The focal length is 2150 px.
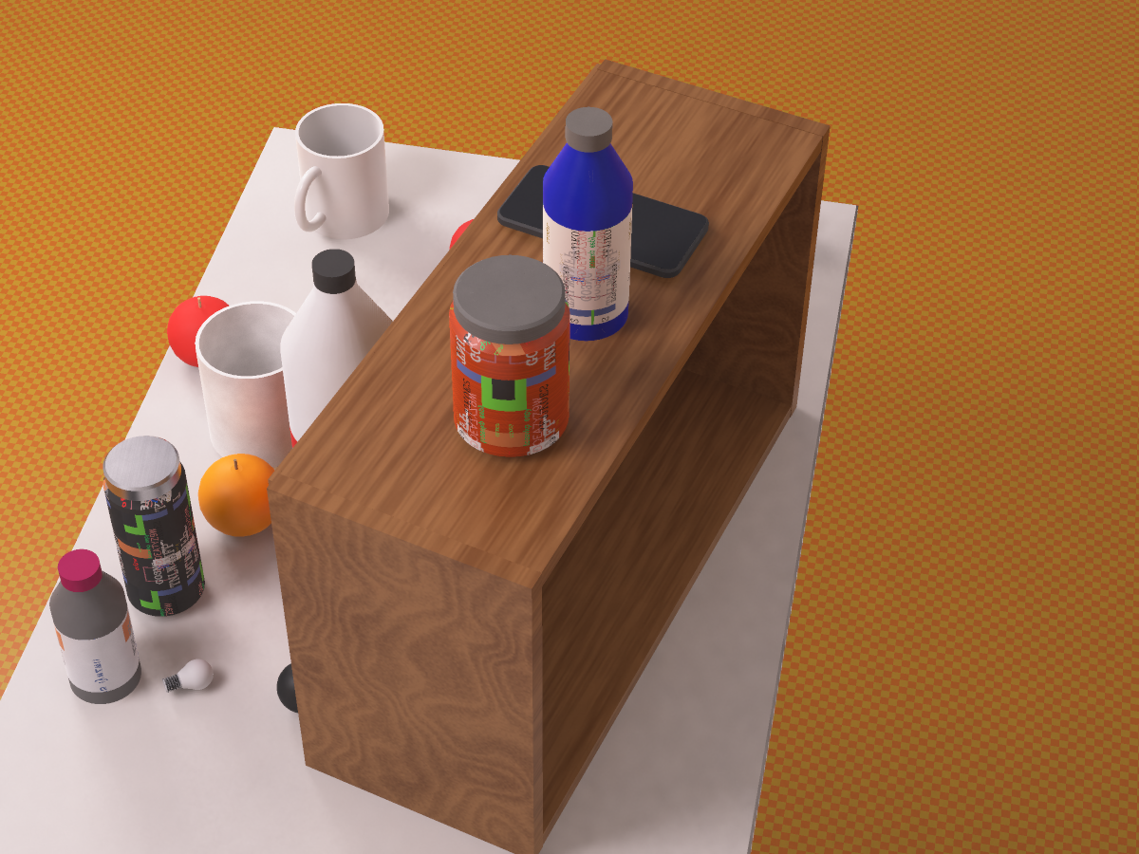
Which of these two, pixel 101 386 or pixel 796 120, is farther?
pixel 101 386

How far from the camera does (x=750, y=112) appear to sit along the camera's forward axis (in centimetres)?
164.3

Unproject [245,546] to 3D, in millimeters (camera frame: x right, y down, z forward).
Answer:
(-262, 96, 1740)

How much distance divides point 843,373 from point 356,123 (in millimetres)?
956

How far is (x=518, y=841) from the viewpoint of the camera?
152.5 cm

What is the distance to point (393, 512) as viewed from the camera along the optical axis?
4.456 ft

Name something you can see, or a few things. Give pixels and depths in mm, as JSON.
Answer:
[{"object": "jar", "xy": [153, 526], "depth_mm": 1606}, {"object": "mug", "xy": [341, 172], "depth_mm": 1943}]

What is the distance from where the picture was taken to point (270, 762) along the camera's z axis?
1.594 meters

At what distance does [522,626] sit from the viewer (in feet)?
4.417

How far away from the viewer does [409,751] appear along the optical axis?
1510mm

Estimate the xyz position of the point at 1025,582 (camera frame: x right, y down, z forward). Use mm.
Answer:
(533, 181, 2514)

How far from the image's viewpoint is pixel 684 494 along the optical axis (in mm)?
1762

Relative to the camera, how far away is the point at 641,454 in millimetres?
1793

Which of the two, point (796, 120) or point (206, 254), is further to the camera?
point (206, 254)

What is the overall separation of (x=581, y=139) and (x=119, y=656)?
0.547 meters

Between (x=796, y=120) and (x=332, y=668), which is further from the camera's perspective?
(x=796, y=120)

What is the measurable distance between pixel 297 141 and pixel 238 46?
1.339 meters

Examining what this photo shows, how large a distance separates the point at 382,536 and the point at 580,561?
38.5cm
